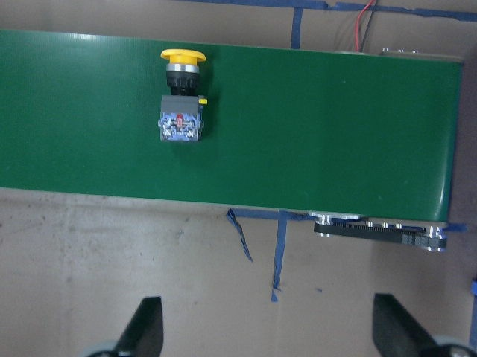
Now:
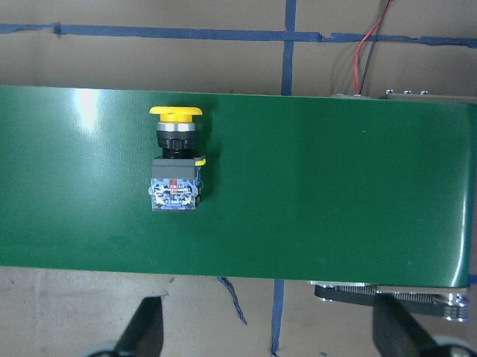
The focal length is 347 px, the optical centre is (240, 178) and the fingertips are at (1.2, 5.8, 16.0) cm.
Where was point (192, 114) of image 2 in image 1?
[197, 56]
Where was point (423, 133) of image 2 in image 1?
[413, 85]
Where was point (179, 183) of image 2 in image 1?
[184, 117]
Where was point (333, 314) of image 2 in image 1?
[330, 254]
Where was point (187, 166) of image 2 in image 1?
[192, 103]
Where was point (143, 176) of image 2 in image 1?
[154, 113]
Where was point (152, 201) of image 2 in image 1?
[160, 133]
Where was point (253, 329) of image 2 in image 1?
[258, 266]
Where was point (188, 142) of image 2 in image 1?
[193, 82]
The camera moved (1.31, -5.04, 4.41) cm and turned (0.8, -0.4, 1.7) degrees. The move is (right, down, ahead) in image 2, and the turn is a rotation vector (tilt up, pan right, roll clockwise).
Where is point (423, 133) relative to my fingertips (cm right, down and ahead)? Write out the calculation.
Same point in image 1: (413, 85)
Lens distortion: small
Corrected for the turn = (413, 85) rotated by (-0.8, 0.4, -1.7) degrees = (413, 85)
Disparity in y = 85 - 133 = -48 px
Pixels from centre = 85 - 178 = -93 px
Depth = (focal length * move down - pixels from centre * move ahead) / disparity = (347 * (-5.04) - (-93) * 4.41) / (-48) = (-1748.88 - (-410.13)) / (-48) = -1338.75 / (-48) = 27.9 cm
Right of the camera = (x - centre x) * depth / focal length = (423 - 240) * 27.9 / 347 = 14.7 cm
Down from the camera = (y - centre y) * depth / focal length = (133 - 178) * 27.9 / 347 = -3.6 cm
From the fingertips = (right, down, depth) - fingertips = (14.7, -3.6, 27.9) - (1.2, 5.8, 16.0) = (13.5, -9.4, 11.9) cm
Between the fingers? no
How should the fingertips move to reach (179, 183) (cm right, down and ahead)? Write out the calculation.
Same point in image 1: (184, 117)
Lens distortion: small
Corrected for the turn = (184, 117) rotated by (-0.8, 0.4, -1.7) degrees = (185, 124)
Disparity in y = 124 - 183 = -59 px
Pixels from centre = 124 - 178 = -54 px
Depth = (focal length * move down - pixels from centre * move ahead) / disparity = (347 * (-5.04) - (-54) * 4.41) / (-59) = (-1748.88 - (-238.14)) / (-59) = -1510.74 / (-59) = 25.6 cm
Right of the camera = (x - centre x) * depth / focal length = (179 - 240) * 25.6 / 347 = -4.5 cm
Down from the camera = (y - centre y) * depth / focal length = (183 - 178) * 25.6 / 347 = 0.4 cm
From the fingertips = (right, down, depth) - fingertips = (-4.5, 0.4, 25.6) - (1.2, 5.8, 16.0) = (-5.7, -5.4, 9.6) cm
Between the fingers? no
